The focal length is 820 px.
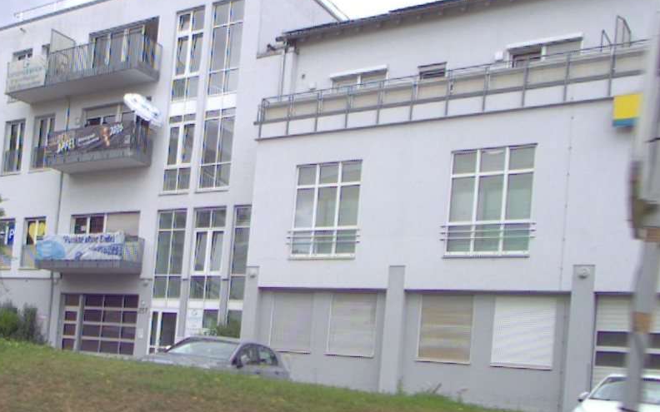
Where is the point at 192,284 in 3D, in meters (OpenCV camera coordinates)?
(-5.18, 2.79, 31.06)

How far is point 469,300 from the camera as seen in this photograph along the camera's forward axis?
24.7 m

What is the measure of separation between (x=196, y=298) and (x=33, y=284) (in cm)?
772

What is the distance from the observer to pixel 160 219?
32.3 m

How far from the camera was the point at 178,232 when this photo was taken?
33.4 metres

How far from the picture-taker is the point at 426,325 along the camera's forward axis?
82.2ft

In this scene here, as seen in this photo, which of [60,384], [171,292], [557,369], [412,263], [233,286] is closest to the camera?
[60,384]

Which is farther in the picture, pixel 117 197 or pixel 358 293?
pixel 117 197

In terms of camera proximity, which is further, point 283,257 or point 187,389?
point 283,257

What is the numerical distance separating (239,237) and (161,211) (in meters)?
3.25

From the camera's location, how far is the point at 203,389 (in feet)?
25.4

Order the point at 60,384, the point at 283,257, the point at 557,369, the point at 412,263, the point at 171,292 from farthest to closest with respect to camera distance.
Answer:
the point at 171,292, the point at 283,257, the point at 412,263, the point at 557,369, the point at 60,384

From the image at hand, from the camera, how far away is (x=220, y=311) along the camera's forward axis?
30.0 m

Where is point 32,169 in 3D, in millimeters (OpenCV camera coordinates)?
(-13474, -1804, 36385)

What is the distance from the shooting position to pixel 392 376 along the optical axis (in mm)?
24795

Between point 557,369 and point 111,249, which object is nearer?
point 557,369

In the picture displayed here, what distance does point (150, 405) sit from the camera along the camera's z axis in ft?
23.7

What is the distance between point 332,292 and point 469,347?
4.61 m

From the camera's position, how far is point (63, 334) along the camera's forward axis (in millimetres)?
33816

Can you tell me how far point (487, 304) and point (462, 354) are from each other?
152 cm

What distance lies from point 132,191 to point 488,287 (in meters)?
15.4

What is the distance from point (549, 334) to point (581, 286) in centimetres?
144

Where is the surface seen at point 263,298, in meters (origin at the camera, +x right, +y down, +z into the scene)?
(-2.21, 2.92, 27.62)
